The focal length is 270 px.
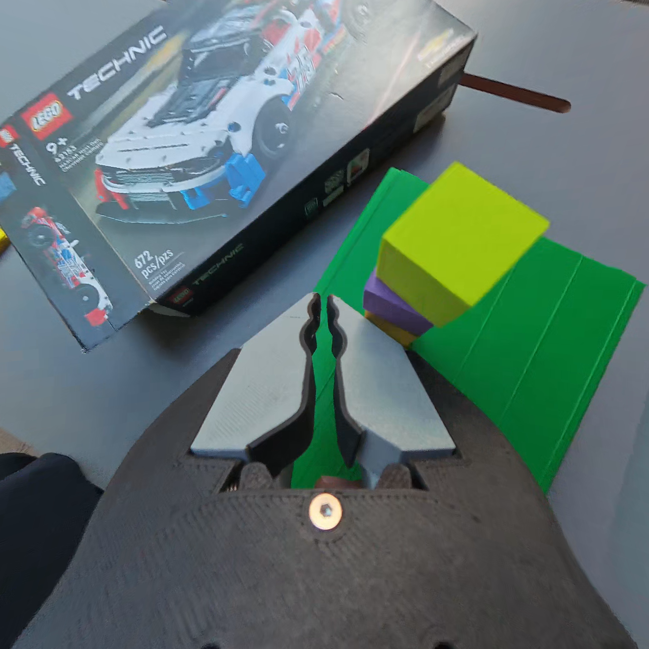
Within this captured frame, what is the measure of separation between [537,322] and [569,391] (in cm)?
4.6

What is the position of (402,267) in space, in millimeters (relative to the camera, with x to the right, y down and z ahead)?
(19, -14, 67)

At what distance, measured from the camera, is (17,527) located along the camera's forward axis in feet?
0.705

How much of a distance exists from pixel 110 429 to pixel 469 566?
0.358m

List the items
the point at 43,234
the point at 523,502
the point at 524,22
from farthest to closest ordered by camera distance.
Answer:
the point at 524,22
the point at 43,234
the point at 523,502

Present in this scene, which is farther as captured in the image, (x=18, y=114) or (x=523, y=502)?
(x=18, y=114)

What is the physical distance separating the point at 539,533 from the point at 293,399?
0.190ft

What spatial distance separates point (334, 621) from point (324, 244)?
0.980ft

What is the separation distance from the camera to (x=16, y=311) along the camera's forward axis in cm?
31.9

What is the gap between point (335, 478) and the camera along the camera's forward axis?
169mm

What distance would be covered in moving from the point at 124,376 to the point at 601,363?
1.354ft

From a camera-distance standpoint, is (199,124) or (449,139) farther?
(449,139)

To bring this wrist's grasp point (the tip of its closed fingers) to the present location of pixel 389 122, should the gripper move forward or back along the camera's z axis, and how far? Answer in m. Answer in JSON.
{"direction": "forward", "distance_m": 0.110}

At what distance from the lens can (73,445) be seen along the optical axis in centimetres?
28.9

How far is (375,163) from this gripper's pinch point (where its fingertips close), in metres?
0.230

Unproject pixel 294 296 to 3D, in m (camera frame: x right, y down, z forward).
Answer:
(-0.033, -0.031, 0.299)

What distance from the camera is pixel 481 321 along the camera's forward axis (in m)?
0.179

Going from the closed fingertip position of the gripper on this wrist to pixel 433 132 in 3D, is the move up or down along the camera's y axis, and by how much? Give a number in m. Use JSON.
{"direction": "up", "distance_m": 0.213}

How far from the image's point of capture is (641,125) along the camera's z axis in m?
0.303

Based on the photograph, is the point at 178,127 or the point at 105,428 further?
the point at 105,428

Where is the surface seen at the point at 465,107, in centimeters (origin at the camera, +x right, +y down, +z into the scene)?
(16.8, -25.7, 32.3)

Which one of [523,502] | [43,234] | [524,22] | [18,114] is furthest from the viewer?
[524,22]

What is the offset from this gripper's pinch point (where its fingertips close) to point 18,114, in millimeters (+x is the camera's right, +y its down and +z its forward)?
(-307, -197, 121)

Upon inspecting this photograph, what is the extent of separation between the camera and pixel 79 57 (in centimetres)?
37.8

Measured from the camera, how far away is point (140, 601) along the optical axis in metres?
0.040

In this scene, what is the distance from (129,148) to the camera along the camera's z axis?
0.262 meters

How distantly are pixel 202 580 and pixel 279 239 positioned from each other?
0.282 m
